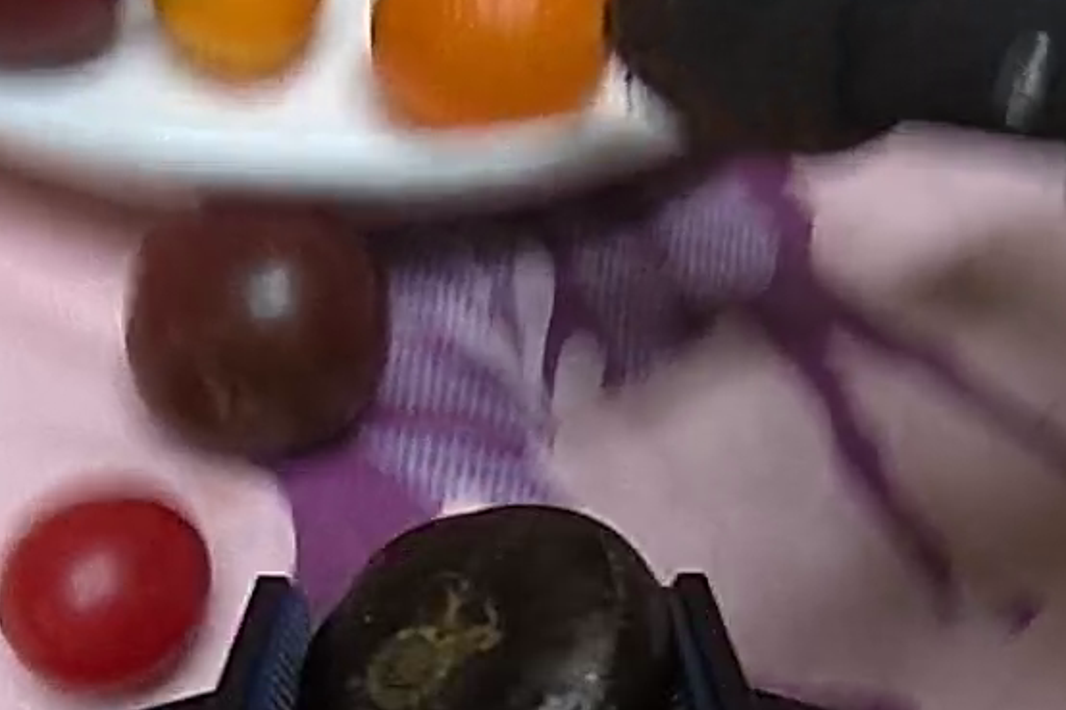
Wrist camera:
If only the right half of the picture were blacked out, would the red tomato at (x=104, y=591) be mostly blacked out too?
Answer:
No.
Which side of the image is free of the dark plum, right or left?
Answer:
Right.
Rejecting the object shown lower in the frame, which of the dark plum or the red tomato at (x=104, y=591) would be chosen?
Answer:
The dark plum.
